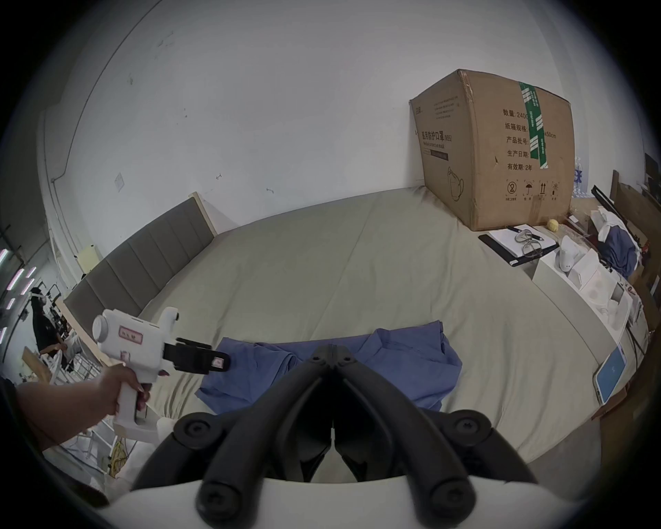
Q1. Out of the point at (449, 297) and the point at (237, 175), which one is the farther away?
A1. point at (237, 175)

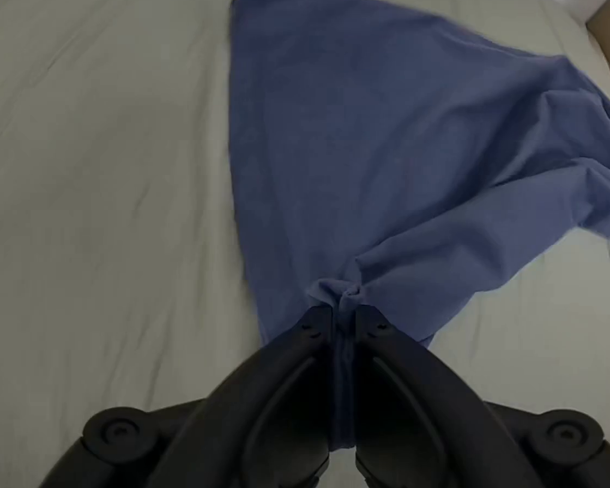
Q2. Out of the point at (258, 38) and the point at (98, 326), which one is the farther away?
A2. point at (258, 38)

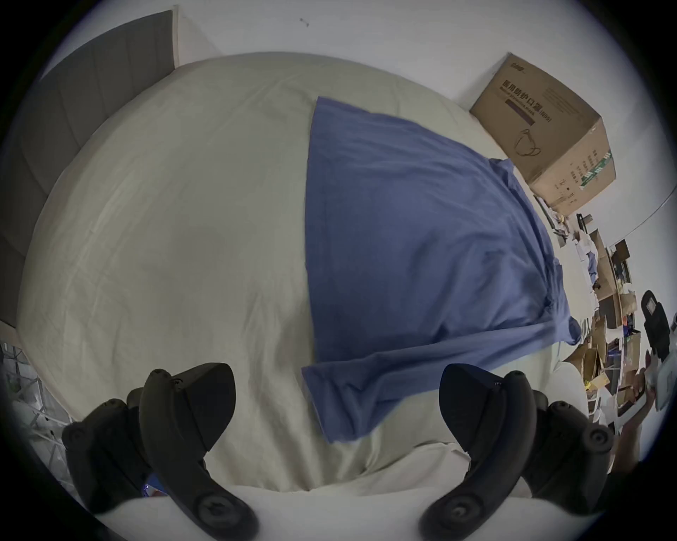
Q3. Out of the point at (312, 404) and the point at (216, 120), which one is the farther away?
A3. point at (216, 120)

